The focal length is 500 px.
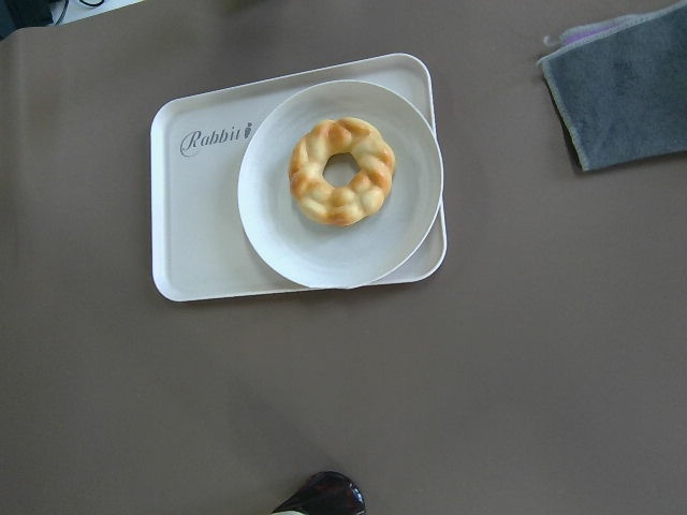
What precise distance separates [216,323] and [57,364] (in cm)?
20.7

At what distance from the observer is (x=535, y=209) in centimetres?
43.5

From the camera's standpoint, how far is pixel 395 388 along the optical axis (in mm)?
451

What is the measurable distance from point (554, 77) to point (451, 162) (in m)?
0.114

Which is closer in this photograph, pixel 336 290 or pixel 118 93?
pixel 336 290

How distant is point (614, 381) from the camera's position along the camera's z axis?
402mm

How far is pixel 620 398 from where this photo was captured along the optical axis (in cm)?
40.0

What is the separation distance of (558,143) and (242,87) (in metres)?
0.319

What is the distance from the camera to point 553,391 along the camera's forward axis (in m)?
0.414

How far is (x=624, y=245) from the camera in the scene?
412 millimetres

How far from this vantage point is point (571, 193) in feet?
1.404

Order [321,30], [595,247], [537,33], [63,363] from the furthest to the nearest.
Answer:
1. [63,363]
2. [321,30]
3. [537,33]
4. [595,247]

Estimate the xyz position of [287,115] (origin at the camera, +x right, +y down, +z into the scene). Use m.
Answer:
(-0.057, -0.139, 0.492)

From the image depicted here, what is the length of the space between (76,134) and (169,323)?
26.3 centimetres

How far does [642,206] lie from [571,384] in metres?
0.159

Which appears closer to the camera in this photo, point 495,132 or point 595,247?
point 595,247

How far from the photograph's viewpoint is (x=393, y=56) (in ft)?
1.563

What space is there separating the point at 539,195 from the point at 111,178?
461 mm

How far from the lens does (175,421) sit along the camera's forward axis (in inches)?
20.13

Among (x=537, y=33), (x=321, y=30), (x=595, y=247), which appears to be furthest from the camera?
(x=321, y=30)

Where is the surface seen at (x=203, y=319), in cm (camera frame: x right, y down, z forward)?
(-14.7, 6.6, 51.6)

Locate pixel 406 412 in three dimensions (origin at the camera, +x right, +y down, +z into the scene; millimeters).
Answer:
(55, 141, 447)
